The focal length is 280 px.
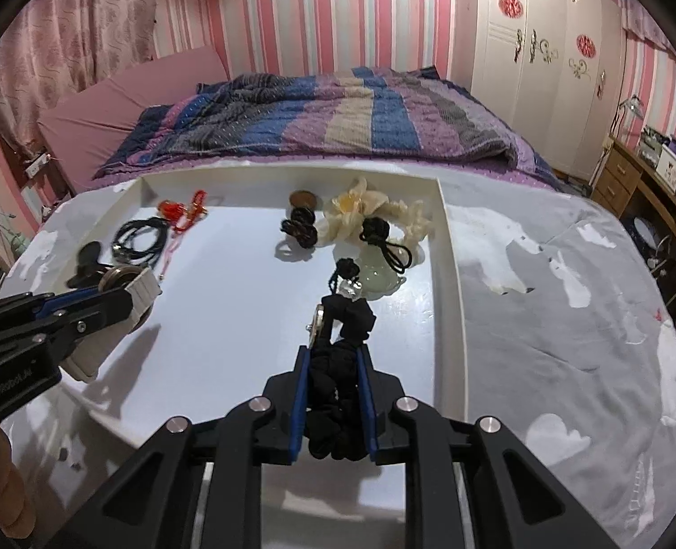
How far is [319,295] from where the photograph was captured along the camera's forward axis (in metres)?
0.183

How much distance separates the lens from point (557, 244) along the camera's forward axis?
211 mm

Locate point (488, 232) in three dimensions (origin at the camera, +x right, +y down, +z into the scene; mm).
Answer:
(135, -38, 219)

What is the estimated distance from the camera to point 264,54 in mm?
1952

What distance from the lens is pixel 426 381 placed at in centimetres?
14.4

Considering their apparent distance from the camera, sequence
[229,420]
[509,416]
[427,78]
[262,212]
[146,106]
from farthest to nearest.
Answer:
1. [427,78]
2. [146,106]
3. [262,212]
4. [509,416]
5. [229,420]

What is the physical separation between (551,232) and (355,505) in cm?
29.4

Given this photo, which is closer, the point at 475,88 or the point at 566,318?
the point at 566,318

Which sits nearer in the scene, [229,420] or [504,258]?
[229,420]

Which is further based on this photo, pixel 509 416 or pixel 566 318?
pixel 566 318

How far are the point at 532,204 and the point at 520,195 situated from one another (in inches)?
0.73

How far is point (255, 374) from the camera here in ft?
0.485

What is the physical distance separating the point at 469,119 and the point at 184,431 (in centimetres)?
140.3

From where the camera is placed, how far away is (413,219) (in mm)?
201

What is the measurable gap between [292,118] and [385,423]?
3.893 feet

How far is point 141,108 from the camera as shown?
3.962 feet

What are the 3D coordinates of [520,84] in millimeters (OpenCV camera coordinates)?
(1425, -1480, 1387)

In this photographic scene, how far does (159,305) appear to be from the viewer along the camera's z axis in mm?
178

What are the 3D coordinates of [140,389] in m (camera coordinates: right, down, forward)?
(-0.130, 0.076, 0.135)

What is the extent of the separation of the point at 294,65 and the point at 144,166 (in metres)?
1.926

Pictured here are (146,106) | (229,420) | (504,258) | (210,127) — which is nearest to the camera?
(229,420)

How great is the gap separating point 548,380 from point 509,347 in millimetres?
41

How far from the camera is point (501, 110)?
161.0 cm
